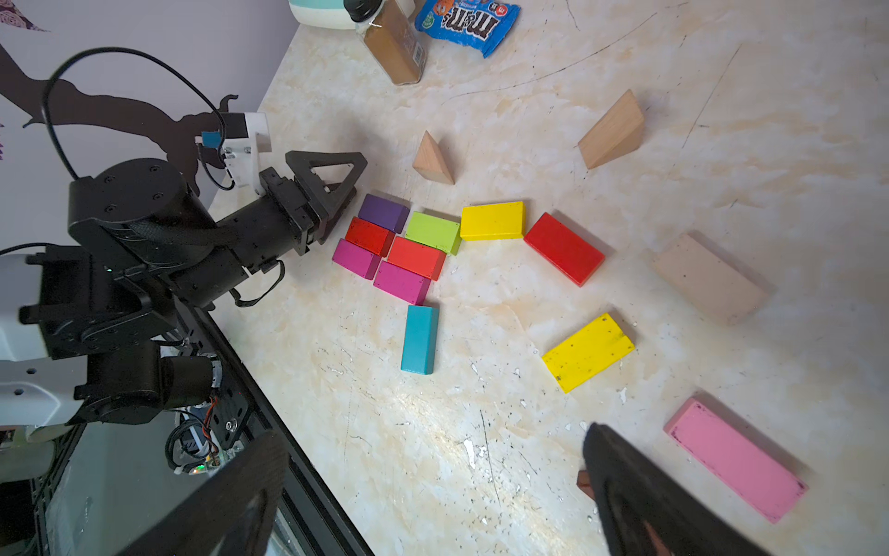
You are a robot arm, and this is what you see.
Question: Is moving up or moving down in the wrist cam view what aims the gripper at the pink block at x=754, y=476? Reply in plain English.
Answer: Shift down.

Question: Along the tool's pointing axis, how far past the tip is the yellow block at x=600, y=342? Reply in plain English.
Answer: Still 12.8 centimeters.

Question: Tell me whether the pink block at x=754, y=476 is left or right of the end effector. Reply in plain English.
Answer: Going by the photo, right.

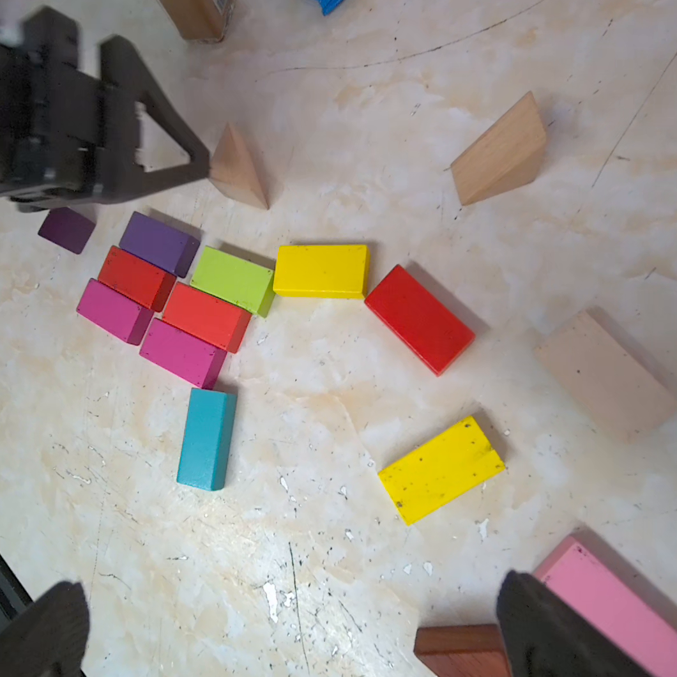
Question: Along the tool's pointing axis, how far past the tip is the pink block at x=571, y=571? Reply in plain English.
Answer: Still 8.2 centimeters.

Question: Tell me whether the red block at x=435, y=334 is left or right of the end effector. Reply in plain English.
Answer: Going by the photo, right.

